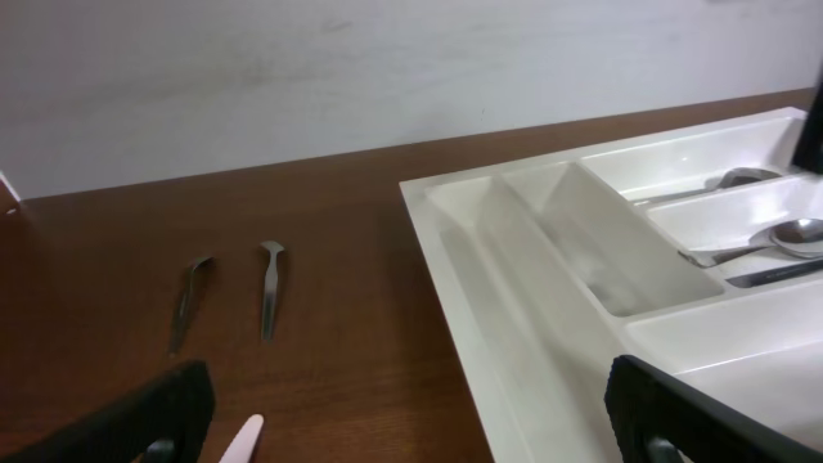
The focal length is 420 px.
1. Given the gripper's current pointing direction, how far ahead of the fingertips is the spoon at [795, 236]?
approximately 24 cm
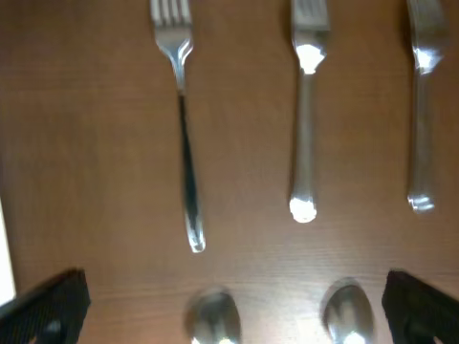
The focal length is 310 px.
2. Given the gripper's current pointing direction, how far ahead of the fingertips is the fork at [174, 49]?
approximately 17 cm
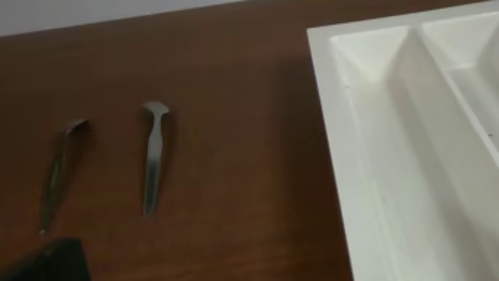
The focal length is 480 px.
3. Given the gripper's current pointing direction, how far ahead of the fingertips is the metal utensil at [157, 107]?
approximately 31 cm
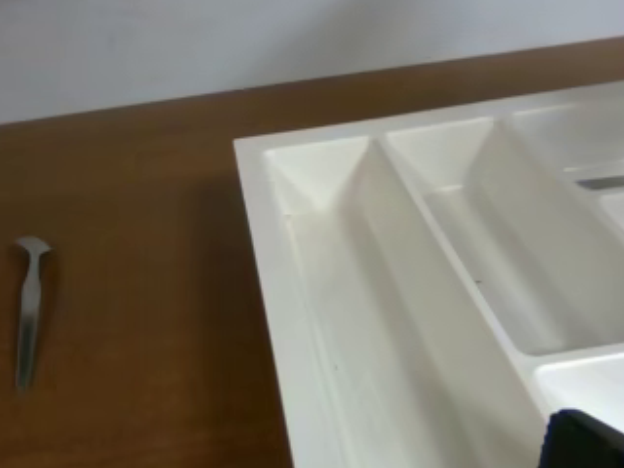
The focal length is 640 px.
4. Given the gripper's current pointing direction, how far ahead of the fingertips is the metal utensil at [30, 299]?
approximately 25 cm
